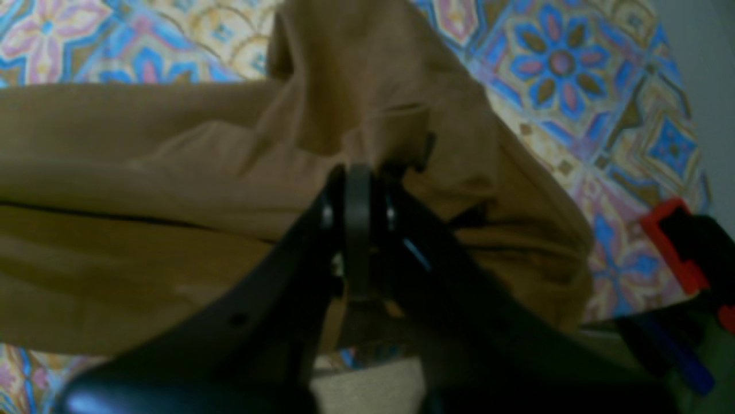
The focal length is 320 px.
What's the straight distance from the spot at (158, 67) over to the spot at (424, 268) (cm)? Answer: Roughly 19.4 cm.
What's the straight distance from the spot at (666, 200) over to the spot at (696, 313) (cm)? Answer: Roughly 7.0 cm.
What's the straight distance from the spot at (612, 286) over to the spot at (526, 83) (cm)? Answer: Roughly 13.5 cm.
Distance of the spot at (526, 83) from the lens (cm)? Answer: The depth is 19.9 cm.
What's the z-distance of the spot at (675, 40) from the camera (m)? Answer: It's about 0.212 m away.
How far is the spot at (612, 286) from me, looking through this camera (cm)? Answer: That's 18.8 cm.
